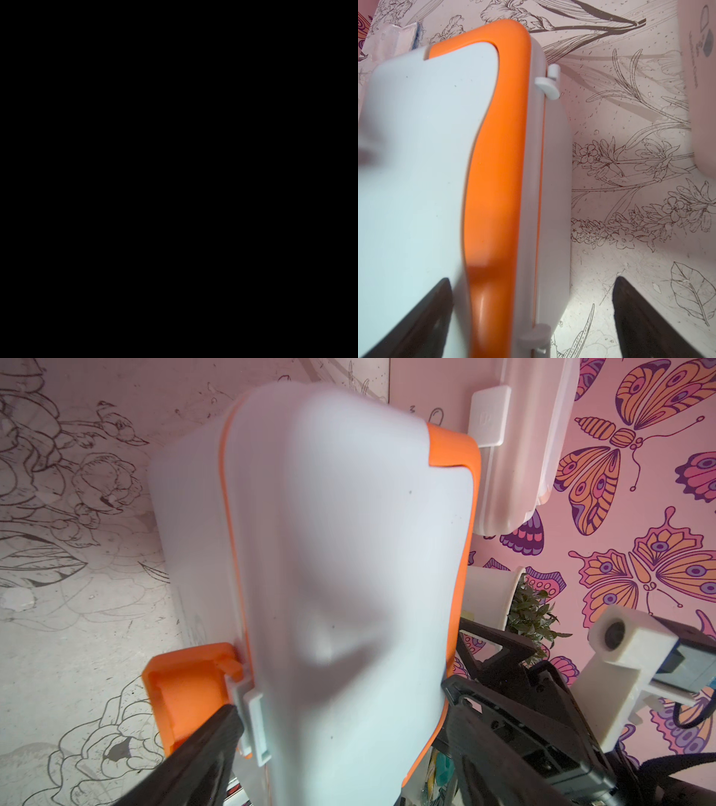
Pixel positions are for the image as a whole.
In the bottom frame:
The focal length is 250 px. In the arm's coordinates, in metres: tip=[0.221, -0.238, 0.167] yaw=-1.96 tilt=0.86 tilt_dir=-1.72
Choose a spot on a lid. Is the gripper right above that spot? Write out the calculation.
Lid: at (349, 552)
Going straight down, the gripper lands at: (345, 719)
Error right in the image ≈ 0.000 m
Error up in the image ≈ 0.061 m
Image right, in the arm's axes = (cos(yaw), sin(yaw)) = (cos(-1.96), sin(-1.96)) = (-0.379, -0.925)
Image up, in the arm's axes = (-sin(yaw), cos(yaw)) = (0.925, -0.379)
Move = error right · image right + error up · image up = 0.000 · (-0.379, -0.925) + 0.061 · (0.925, -0.379) = (0.056, -0.023) m
Goal = tip + move = (0.221, -0.238) + (0.056, -0.023) = (0.277, -0.261) m
Distance to move = √(0.056² + (-0.023)²) = 0.061 m
Lined up (within 0.02 m)? 0.061 ≥ 0.02, so no
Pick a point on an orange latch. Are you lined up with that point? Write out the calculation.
Orange latch: at (185, 692)
Going straight down, the gripper lands at: (345, 719)
Error right in the image ≈ -0.039 m
Error up in the image ≈ 0.013 m
Image right, in the arm's axes = (cos(yaw), sin(yaw)) = (cos(-1.96), sin(-1.96)) = (-0.379, -0.925)
Image up, in the arm's axes = (-sin(yaw), cos(yaw)) = (0.925, -0.379)
Move = error right · image right + error up · image up = -0.039 · (-0.379, -0.925) + 0.013 · (0.925, -0.379) = (0.027, 0.031) m
Goal = tip + move = (0.221, -0.238) + (0.027, 0.031) = (0.248, -0.207) m
Distance to move = √(0.027² + 0.031²) = 0.041 m
Lined up (within 0.02 m)? 0.041 ≥ 0.02, so no
